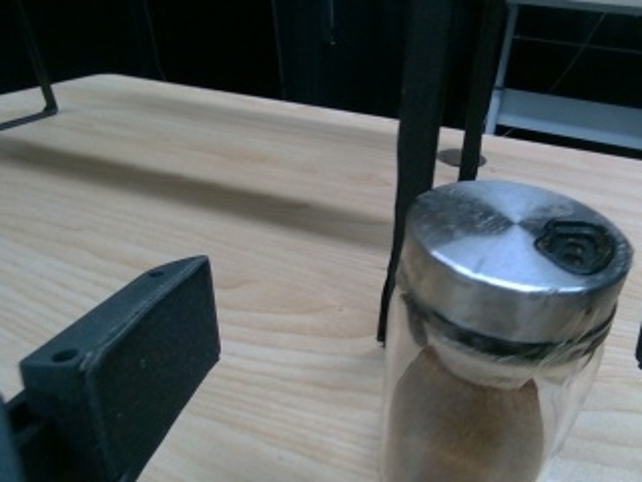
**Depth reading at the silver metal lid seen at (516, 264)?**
Approx. 94 millimetres

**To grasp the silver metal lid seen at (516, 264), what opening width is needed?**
Approx. 49 millimetres

